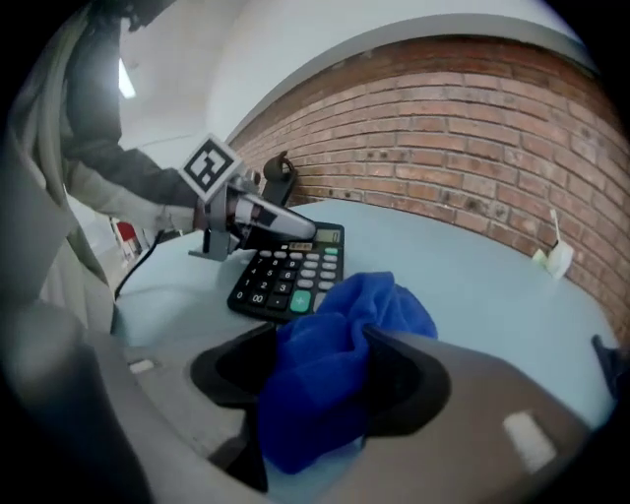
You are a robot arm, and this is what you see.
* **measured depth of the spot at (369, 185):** 59 centimeters.
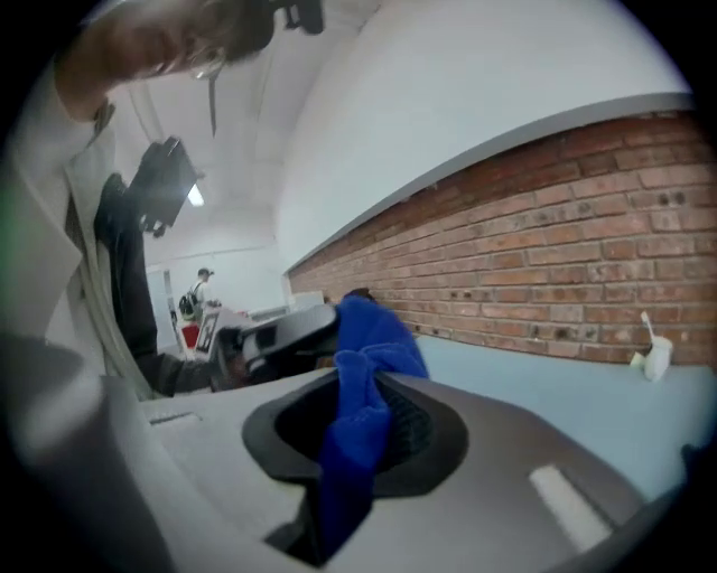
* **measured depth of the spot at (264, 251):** 337 centimeters.
